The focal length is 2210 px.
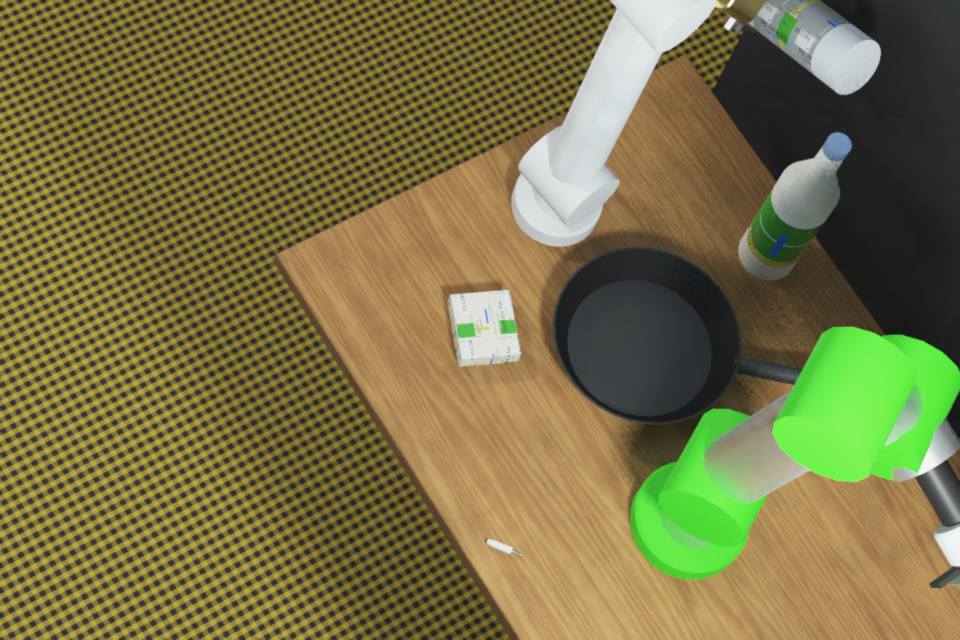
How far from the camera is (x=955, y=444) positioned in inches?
94.13

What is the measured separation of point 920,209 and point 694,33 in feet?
3.943

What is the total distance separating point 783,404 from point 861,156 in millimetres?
720

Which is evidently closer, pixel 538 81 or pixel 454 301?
pixel 454 301

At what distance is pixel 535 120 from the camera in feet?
12.677

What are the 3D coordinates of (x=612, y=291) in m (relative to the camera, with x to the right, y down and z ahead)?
(0.168, -0.036, 2.794)

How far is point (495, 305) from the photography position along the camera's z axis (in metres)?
2.733

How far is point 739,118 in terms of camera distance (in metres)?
3.166

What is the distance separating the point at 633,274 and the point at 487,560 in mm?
428

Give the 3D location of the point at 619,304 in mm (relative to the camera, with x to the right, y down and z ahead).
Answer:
(176, -20, 2788)

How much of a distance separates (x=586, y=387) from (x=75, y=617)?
105.4cm

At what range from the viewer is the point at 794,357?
2.804 m

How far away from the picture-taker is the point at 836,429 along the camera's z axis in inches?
86.07

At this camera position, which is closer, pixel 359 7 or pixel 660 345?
pixel 660 345

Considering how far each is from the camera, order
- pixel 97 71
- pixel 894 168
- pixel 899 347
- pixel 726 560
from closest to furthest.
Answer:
pixel 899 347 < pixel 726 560 < pixel 894 168 < pixel 97 71

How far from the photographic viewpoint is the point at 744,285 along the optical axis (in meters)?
2.834

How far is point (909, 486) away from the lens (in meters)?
2.757
